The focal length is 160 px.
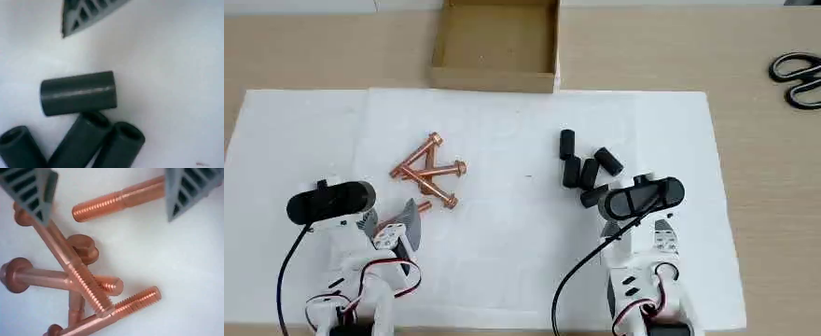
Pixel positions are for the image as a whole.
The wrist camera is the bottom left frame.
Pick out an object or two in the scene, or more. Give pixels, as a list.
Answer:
- lone bolt (119, 200)

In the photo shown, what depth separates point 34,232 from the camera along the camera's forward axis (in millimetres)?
162

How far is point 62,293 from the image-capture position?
152 mm
